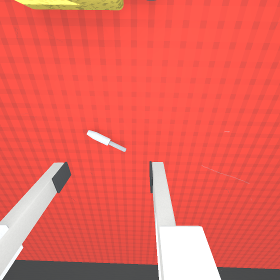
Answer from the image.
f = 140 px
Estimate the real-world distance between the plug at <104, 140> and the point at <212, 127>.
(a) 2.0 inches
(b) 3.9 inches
b
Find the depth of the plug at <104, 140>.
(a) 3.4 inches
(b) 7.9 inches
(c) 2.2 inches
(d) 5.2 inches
d
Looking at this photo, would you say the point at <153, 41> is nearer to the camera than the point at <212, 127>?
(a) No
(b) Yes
b
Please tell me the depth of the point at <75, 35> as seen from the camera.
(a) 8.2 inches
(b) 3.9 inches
b
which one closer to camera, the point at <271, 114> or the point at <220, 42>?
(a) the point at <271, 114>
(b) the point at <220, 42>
b
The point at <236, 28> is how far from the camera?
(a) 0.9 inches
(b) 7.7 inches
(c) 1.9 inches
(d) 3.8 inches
d
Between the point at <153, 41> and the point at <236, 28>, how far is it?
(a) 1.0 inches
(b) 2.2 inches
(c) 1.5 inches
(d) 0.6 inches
b
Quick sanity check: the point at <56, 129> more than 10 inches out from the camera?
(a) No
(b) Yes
a
